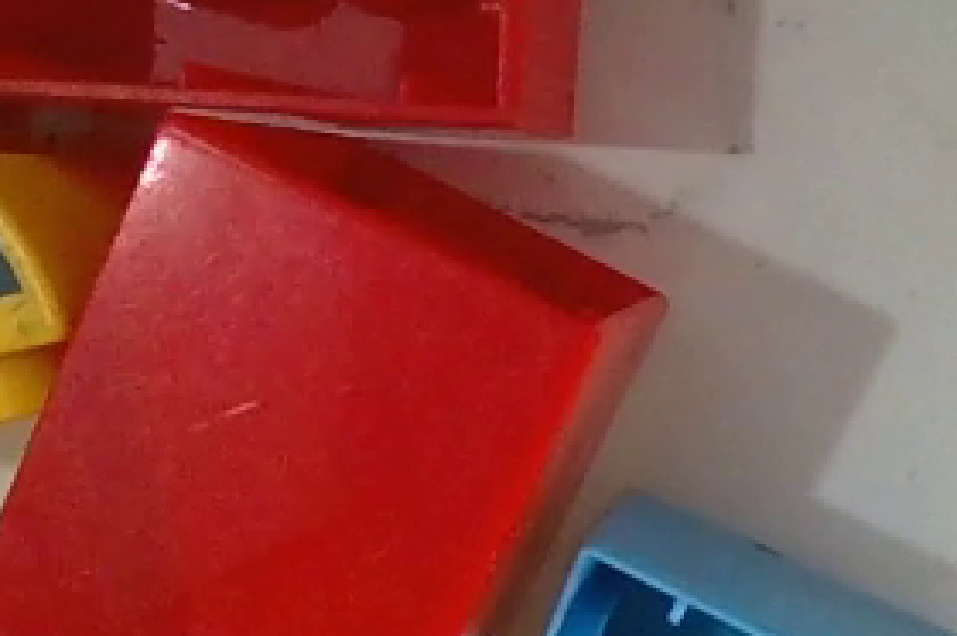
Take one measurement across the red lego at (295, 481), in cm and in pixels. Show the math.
Physical size ~ 3.2 cm
Edge pixels: (64, 365), (501, 584)
Apparent size = sqrt((501 - 64)**2 + (584 - 365)**2) = 489 px
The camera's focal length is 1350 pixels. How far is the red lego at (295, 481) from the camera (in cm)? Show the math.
Depth = focal length * physical size / apparent size = 1350 * 3.2 / 489 = 8.8 cm
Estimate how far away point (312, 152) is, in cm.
9.3
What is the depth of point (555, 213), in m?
0.11
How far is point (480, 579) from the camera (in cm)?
8.4
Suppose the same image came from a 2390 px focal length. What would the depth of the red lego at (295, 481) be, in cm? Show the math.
Depth = focal length * physical size / apparent size = 2390 * 3.2 / 489 = 15.6 cm
